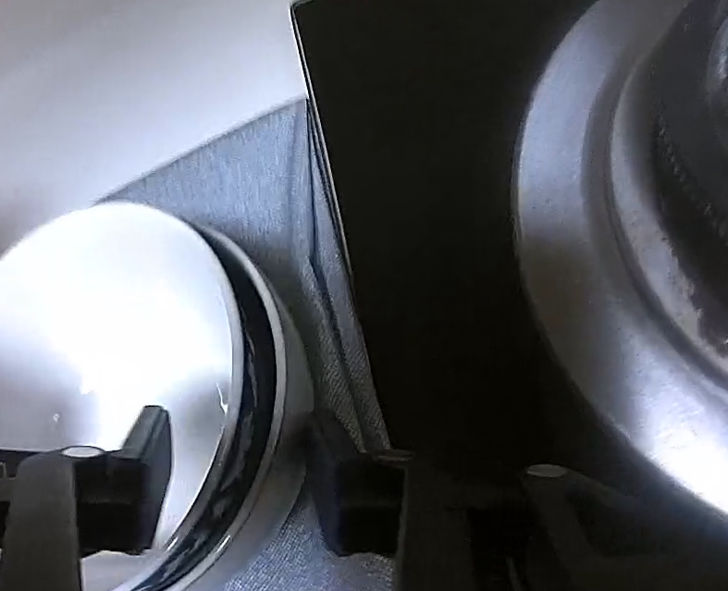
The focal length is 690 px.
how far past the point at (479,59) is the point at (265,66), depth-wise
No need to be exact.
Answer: Roughly 4 centimetres farther from the camera.
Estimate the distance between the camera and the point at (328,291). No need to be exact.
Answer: Roughly 23 centimetres from the viewpoint.
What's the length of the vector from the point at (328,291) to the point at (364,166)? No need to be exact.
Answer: Around 5 centimetres.
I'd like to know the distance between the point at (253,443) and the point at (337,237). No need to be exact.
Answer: Looks like 11 centimetres.
